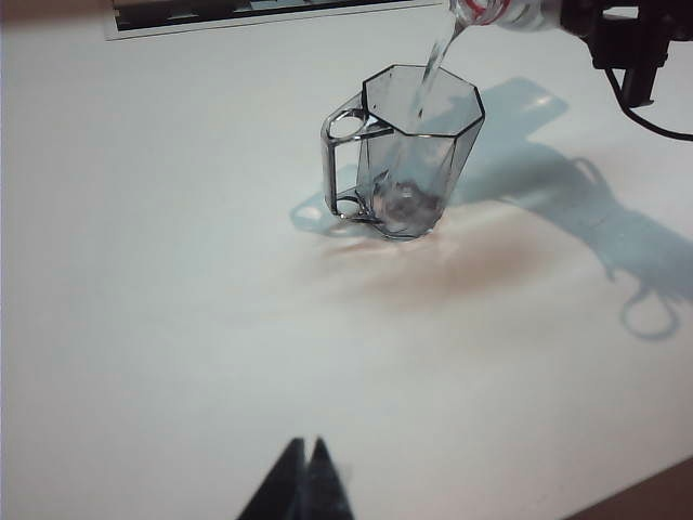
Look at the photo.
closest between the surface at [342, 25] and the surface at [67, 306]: surface at [67, 306]
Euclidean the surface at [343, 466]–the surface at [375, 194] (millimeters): 180
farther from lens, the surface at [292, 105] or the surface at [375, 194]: surface at [292, 105]
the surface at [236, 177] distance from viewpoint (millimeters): 406
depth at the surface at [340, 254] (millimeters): 365
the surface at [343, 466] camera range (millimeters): 273
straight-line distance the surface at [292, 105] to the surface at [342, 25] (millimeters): 168
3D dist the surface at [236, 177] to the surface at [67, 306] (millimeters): 158
